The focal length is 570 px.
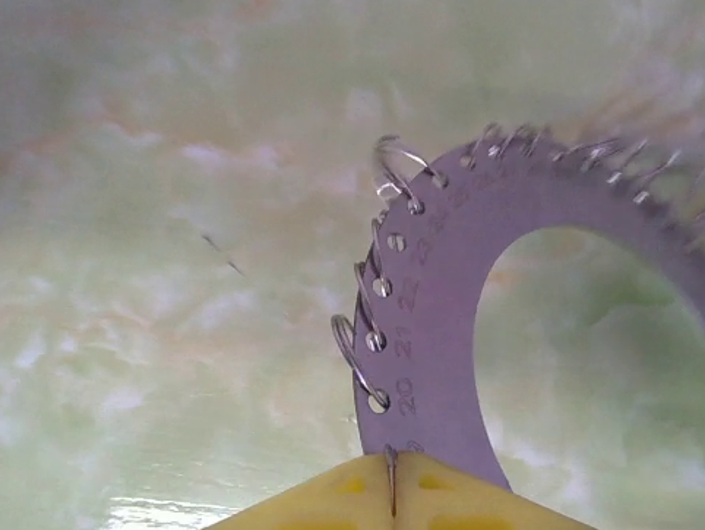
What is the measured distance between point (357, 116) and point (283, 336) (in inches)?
3.10

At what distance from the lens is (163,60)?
8.15 inches

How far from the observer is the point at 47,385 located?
20.5 cm

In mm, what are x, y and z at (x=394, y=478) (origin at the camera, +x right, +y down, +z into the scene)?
(6, 30, 81)

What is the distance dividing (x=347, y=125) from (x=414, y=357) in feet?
0.317

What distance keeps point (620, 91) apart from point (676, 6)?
34 millimetres

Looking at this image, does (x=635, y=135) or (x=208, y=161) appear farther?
(x=208, y=161)

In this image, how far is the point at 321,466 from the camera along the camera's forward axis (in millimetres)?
188

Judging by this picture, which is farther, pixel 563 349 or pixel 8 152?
pixel 8 152

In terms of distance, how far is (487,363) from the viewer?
7.19 inches

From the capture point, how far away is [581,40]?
0.185 metres

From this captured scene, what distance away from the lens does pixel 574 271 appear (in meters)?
0.181

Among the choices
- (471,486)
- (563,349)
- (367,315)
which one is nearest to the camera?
(471,486)

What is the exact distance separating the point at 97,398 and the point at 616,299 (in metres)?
0.178

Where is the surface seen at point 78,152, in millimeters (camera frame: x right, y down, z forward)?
(-99, -40, 209)

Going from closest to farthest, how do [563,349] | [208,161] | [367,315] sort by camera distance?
[367,315]
[563,349]
[208,161]

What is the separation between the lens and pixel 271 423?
0.192 metres

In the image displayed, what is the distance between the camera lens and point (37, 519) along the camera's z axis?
20.2cm

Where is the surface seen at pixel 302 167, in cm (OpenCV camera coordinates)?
(-1.7, -3.3, 19.7)

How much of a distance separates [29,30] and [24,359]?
0.398ft

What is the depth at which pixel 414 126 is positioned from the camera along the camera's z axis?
0.629 ft

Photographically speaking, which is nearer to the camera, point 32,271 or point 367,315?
point 367,315

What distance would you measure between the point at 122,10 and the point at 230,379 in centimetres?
14.0
